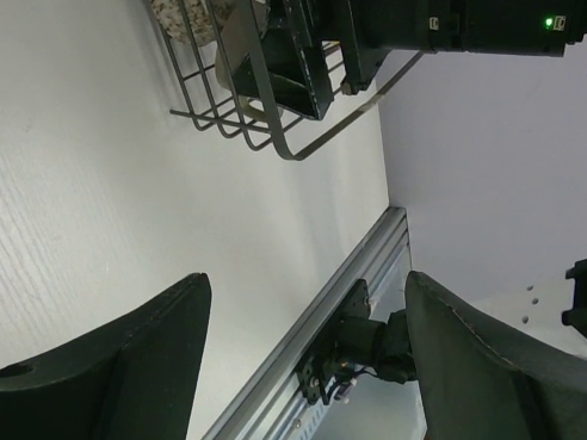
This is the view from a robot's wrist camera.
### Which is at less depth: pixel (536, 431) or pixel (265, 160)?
I'd say pixel (536, 431).

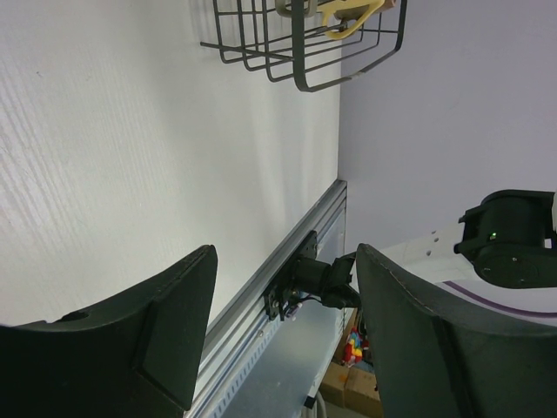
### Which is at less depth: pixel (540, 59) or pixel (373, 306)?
I'd say pixel (373, 306).

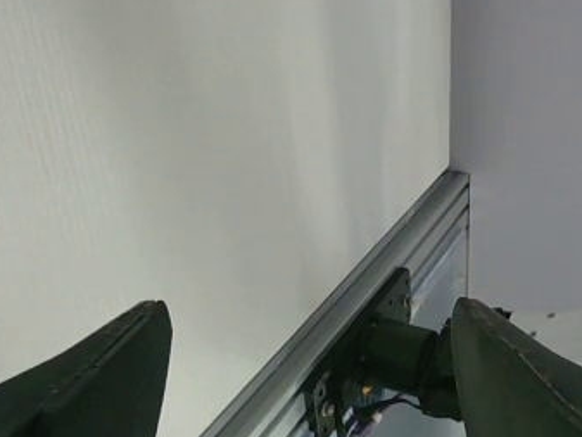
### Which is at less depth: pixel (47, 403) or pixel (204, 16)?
I'd say pixel (47, 403).

